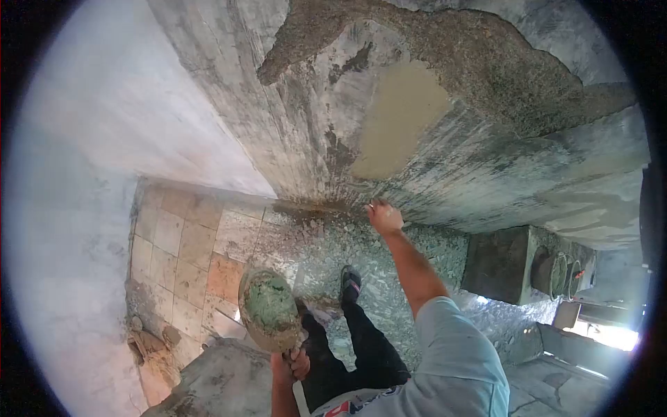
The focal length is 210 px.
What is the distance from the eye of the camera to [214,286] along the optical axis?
1.24 metres

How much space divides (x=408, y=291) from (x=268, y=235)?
99.6 cm

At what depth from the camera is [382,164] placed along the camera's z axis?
561 mm

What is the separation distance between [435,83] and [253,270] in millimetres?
438

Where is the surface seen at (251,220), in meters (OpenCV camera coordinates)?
(-0.503, 0.023, 1.274)

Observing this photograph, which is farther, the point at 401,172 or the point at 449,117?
the point at 401,172

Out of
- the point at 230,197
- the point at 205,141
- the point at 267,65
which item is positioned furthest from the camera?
the point at 230,197

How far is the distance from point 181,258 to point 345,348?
4.278ft

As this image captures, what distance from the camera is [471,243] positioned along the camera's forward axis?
4.114ft

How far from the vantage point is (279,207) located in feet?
4.20

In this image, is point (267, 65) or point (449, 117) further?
point (449, 117)

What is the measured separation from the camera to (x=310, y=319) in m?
1.20

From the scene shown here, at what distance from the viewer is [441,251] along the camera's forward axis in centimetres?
124.1

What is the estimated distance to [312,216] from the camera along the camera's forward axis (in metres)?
1.27

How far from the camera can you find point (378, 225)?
631 mm

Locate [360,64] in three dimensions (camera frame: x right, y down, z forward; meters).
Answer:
(0.039, -0.208, 0.236)

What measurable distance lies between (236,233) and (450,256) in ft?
4.63

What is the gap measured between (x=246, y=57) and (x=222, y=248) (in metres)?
1.26

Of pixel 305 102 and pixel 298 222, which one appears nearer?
pixel 305 102

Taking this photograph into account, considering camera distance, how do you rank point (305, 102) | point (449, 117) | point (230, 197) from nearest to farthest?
point (449, 117), point (305, 102), point (230, 197)

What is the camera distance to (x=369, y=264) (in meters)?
1.26

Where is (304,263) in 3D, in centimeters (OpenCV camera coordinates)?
(-16.3, 28.4, 126.9)

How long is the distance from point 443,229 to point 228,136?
4.257 feet
